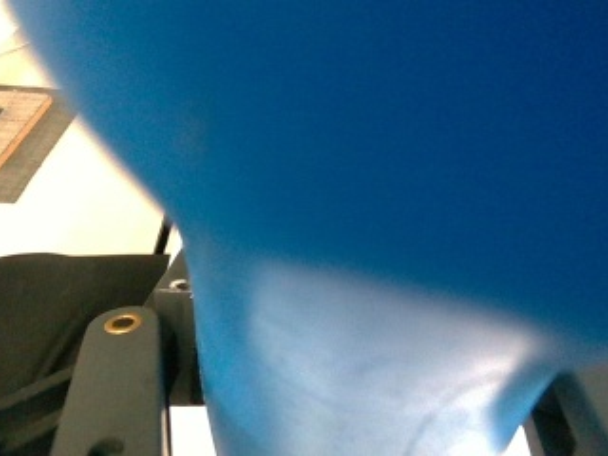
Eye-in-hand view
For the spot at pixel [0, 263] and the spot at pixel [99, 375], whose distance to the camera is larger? The spot at pixel [0, 263].
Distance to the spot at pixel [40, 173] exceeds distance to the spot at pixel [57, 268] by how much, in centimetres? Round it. 76 cm.
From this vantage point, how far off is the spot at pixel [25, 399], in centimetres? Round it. 6 cm.
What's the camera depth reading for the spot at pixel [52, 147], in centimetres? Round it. 119 cm.
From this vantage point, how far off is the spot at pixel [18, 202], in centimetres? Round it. 104 cm.
